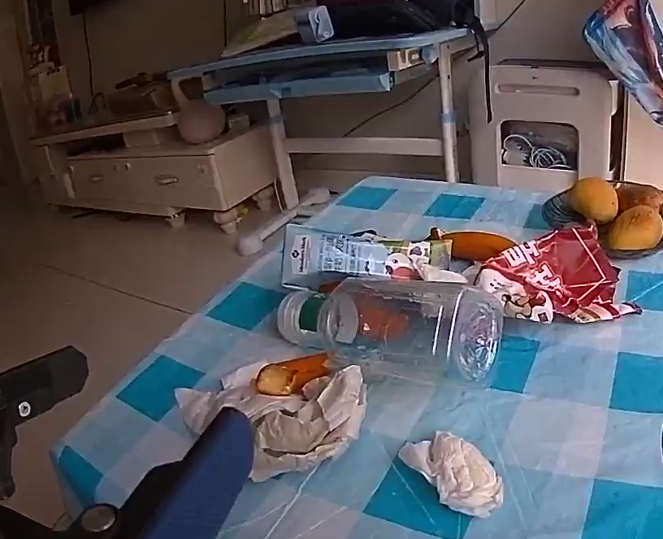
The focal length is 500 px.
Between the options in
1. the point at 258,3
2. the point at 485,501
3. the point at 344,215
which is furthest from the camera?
the point at 258,3

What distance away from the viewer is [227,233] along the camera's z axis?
66.49 inches

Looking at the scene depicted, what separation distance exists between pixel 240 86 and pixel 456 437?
3.857 feet

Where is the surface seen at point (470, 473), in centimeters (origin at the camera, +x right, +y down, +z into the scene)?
(6.5, 10.2, 22.7)

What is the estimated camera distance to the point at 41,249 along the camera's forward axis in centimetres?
202.9

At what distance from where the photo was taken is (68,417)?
103.8 centimetres

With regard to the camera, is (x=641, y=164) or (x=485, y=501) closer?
(x=485, y=501)

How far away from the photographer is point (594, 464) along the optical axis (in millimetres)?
223

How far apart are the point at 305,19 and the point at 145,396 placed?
2.918ft

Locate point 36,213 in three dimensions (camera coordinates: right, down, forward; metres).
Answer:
(-1.769, -0.318, 2.566)

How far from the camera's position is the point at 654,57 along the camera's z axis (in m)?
0.797

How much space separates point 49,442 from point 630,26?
61.56 inches

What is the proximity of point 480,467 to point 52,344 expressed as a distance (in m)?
1.438

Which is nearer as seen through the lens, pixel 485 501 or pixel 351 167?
pixel 485 501

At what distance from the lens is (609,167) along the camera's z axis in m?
1.020

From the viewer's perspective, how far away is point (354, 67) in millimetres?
1080

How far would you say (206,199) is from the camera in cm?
162.6

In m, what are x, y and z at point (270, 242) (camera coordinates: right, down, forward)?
(-0.192, -0.083, 1.560)

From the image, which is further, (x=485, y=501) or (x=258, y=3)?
(x=258, y=3)

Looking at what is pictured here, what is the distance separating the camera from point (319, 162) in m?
1.772

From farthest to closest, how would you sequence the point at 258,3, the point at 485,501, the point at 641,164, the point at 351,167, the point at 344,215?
1. the point at 351,167
2. the point at 258,3
3. the point at 641,164
4. the point at 344,215
5. the point at 485,501

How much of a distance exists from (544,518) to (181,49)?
2.145m

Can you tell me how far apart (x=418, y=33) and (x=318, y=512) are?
918mm
